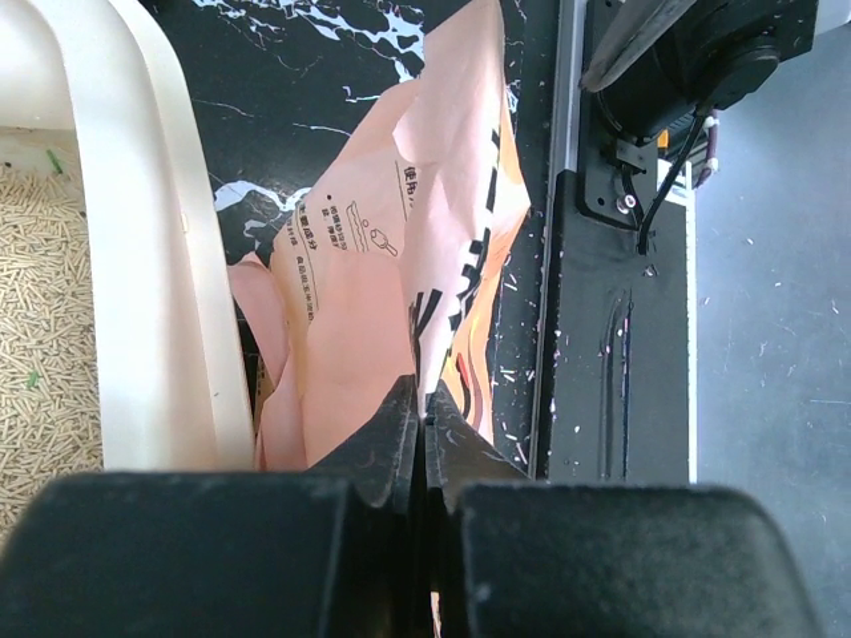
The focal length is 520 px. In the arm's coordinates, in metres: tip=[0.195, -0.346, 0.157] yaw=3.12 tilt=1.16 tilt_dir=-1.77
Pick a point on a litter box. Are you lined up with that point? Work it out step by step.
Litter box: pixel (89, 69)
Going straight down, the gripper lands at: (320, 422)
Gap right in the picture ≈ -0.104 m
Gap up in the picture ≈ 0.102 m
Picture right, in the arm's axes = (cos(yaw), sin(yaw)) = (cos(3.12), sin(3.12)) = (-1.000, 0.022)
Picture up, in the arm's axes = (-sin(yaw), cos(yaw)) = (-0.022, -1.000)
Move = gap right · picture right + gap up · picture up = -0.104 · (-1.000, 0.022) + 0.102 · (-0.022, -1.000) = (0.102, -0.104) m
Target = tip + move = (0.195, -0.346) + (0.102, -0.104) = (0.297, -0.450) m
Distance to move = √(0.102² + (-0.104)²) = 0.146 m
Lined up (within 0.02 m)? 0.146 ≥ 0.02, so no
